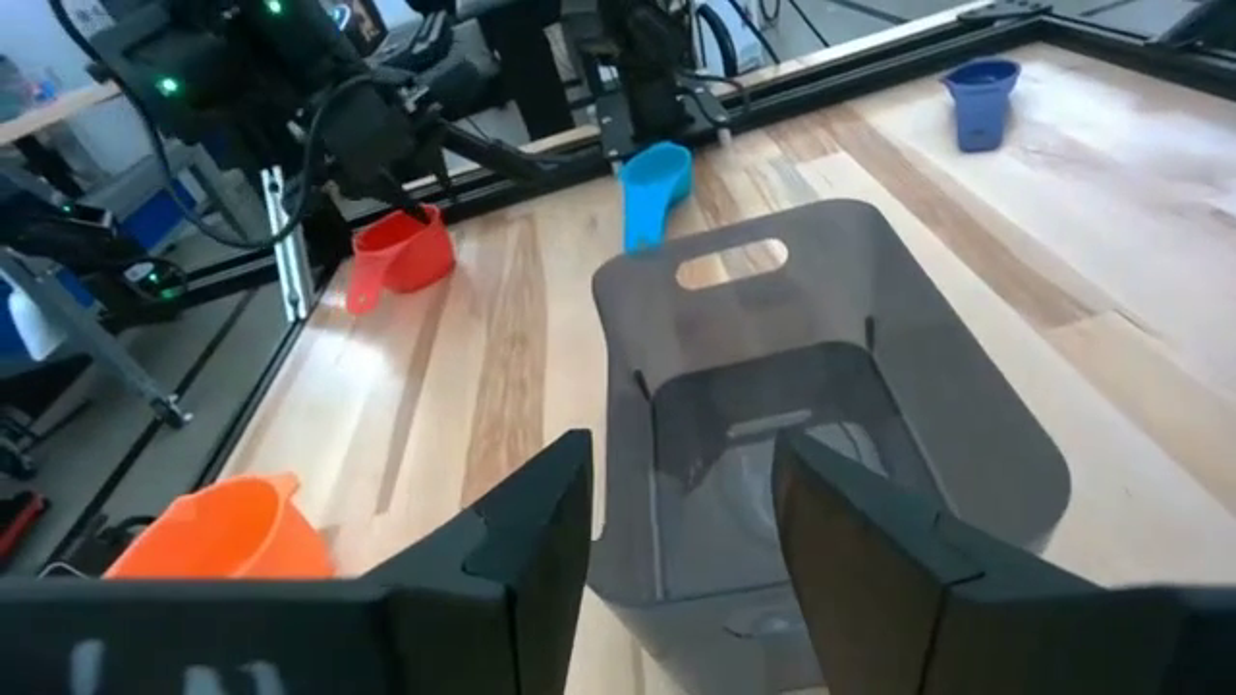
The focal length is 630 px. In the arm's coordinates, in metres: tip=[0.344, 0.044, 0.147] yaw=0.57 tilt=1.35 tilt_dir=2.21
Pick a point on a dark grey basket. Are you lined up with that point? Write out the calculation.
Dark grey basket: pixel (812, 387)
Where the gripper would land if lowered vertically: below the picture
Offset right in the picture ≈ 0.045 m
Offset up in the picture ≈ 0.179 m
Picture right, in the arm's axes = (cos(yaw), sin(yaw)) = (cos(0.57), sin(0.57)) = (0.842, 0.540)
Picture up, in the arm's axes = (-sin(yaw), cos(yaw)) = (-0.540, 0.842)
Move = offset right × picture right + offset up × picture up = 0.045 × (0.842, 0.540) + 0.179 × (-0.540, 0.842) = (-0.059, 0.175) m
Target = tip + move = (0.344, 0.044) + (-0.059, 0.175) = (0.285, 0.219) m
Length of the move = √((-0.059)² + 0.175²) = 0.185 m
Lined up (within 0.02 m)? 0.185 ≥ 0.02, so no
